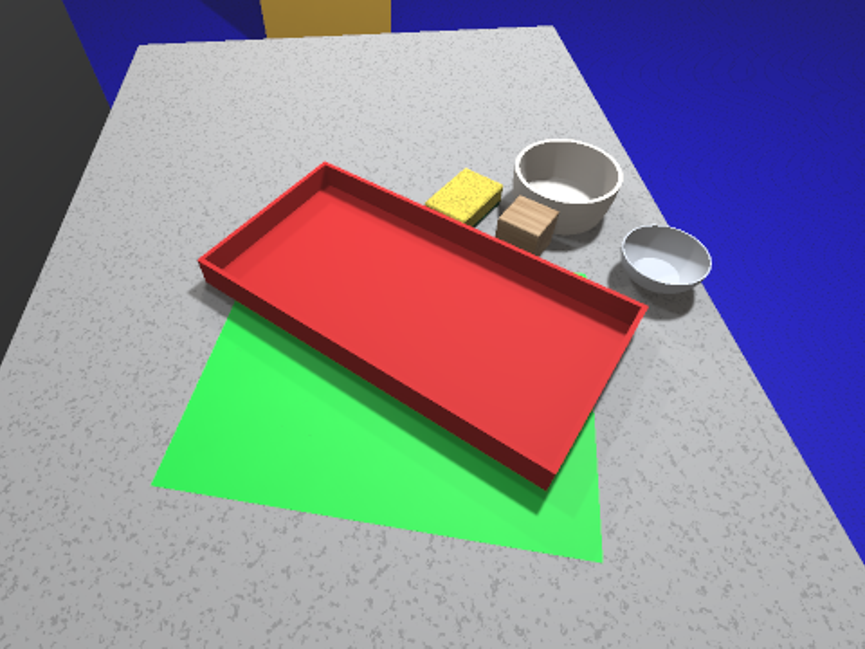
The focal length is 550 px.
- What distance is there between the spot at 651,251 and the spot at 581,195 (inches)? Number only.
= 4.7
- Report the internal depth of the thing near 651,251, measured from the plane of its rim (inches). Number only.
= 1.2
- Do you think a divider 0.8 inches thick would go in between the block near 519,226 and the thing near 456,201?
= yes
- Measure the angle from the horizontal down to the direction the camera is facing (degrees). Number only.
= 52
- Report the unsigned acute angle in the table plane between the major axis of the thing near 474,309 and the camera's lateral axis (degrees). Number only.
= 33
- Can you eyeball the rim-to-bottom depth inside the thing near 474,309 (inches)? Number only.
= 1.2
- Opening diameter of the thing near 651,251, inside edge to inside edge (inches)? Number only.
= 3.4
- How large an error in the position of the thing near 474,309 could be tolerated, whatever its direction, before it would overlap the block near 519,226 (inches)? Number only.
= 0.5
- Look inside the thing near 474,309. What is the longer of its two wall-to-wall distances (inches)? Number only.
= 15.7
